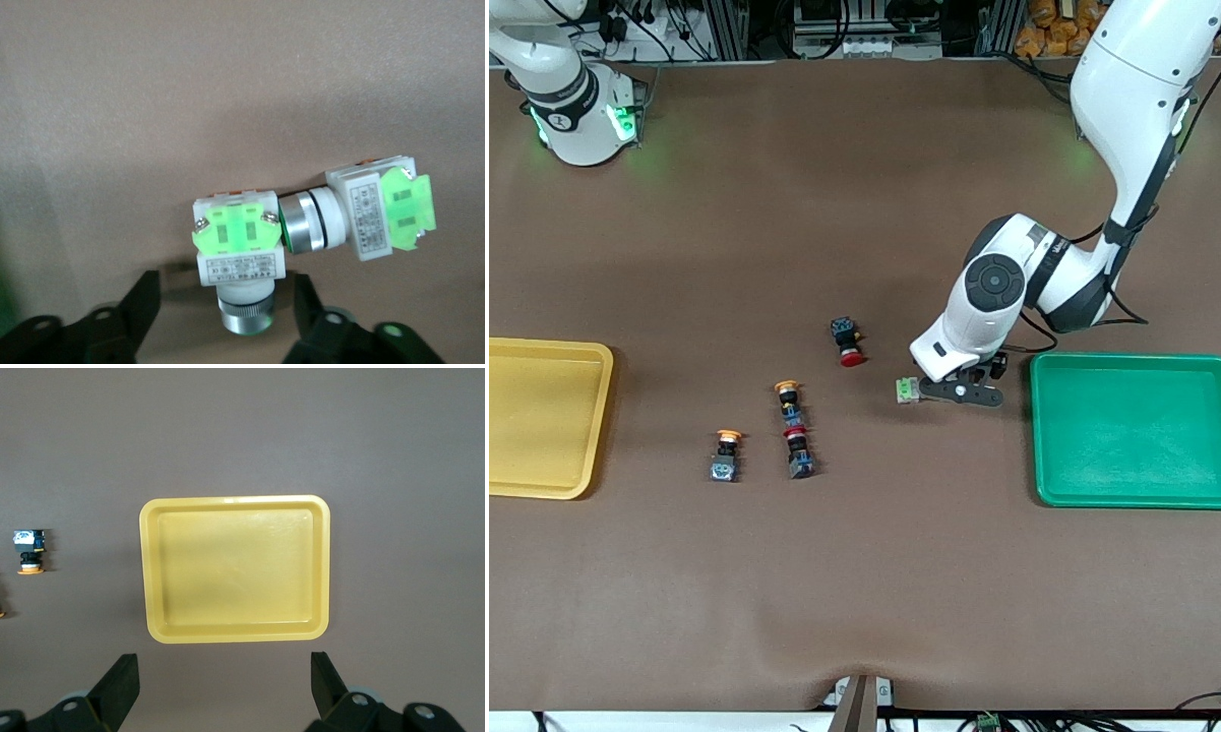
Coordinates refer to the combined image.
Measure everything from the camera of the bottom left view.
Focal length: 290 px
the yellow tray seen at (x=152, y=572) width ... 0.33 metres
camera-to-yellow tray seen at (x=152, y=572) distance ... 0.52 metres
